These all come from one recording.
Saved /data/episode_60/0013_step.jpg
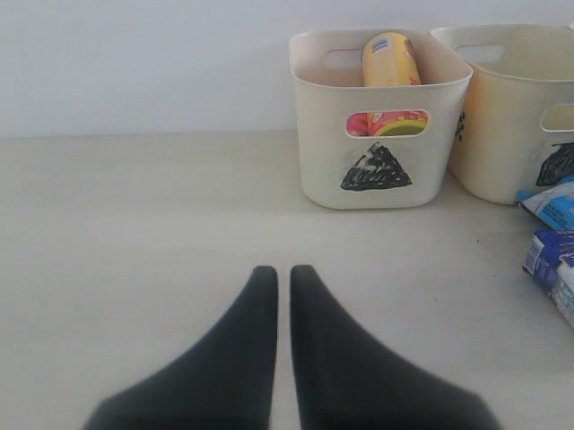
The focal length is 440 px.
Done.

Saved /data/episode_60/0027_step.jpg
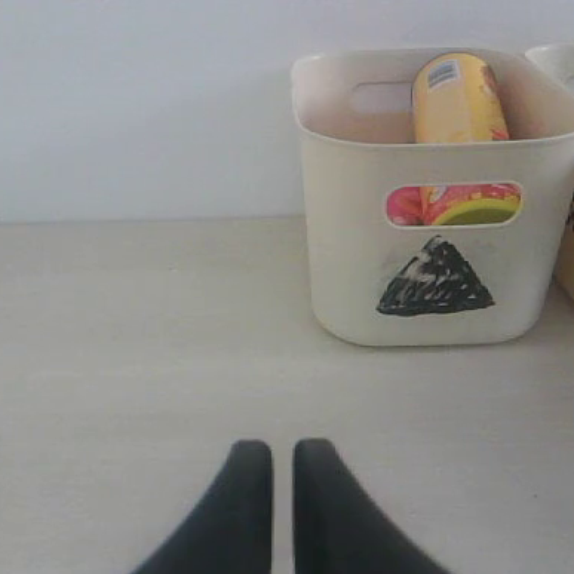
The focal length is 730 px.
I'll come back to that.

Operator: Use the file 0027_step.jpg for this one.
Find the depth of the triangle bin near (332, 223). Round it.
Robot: 45 cm
